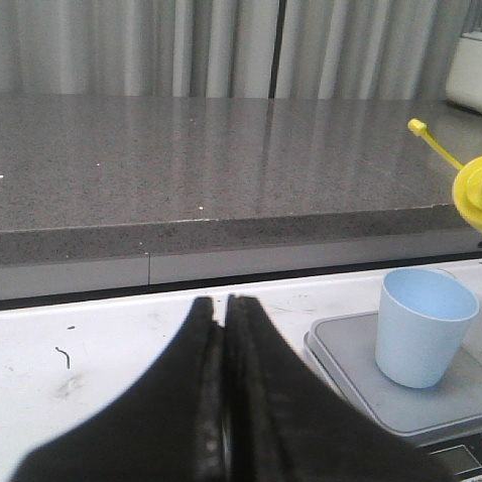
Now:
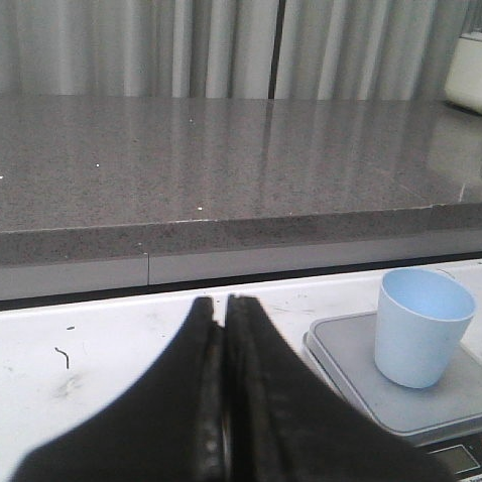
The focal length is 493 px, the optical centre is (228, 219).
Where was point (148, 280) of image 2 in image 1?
[149, 280]
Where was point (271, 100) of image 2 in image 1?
[272, 99]
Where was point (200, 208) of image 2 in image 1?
[200, 207]
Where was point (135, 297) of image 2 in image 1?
[136, 297]
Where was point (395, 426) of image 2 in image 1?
[396, 426]
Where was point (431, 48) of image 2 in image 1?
[431, 48]
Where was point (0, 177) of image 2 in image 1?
[1, 177]
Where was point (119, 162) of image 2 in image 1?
[120, 162]
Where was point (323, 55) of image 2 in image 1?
[323, 55]
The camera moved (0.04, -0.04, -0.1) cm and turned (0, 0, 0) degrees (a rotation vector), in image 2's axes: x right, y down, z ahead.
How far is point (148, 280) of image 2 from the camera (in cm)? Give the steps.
In image 1: (149, 280)
Lens distortion: small
With the camera's turn undone = (149, 280) rotated by (0, 0, 0) degrees = (149, 280)
Shift in x = 149 − 148 = 1 px, too small to triangulate
Estimated depth ≈ 59.6 cm
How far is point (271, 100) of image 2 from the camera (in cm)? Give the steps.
In image 1: (272, 99)
Lens distortion: small
With the camera's turn undone = (272, 99) rotated by (0, 0, 0) degrees = (272, 99)
Shift in x = 272 − 271 = 1 px, too small to triangulate
Estimated depth ≈ 122.4 cm
